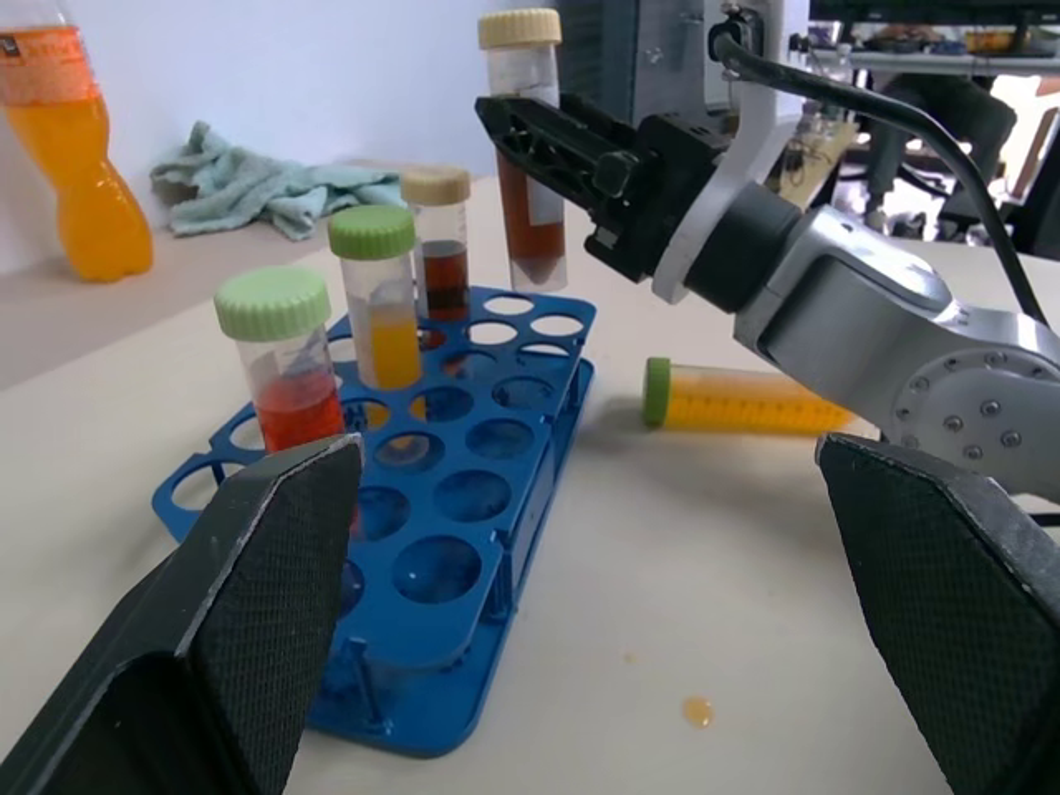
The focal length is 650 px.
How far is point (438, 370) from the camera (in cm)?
30.3
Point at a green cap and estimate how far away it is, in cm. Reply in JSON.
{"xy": [267, 305], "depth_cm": 19.2}
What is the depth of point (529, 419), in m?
0.27
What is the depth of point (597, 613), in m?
0.24
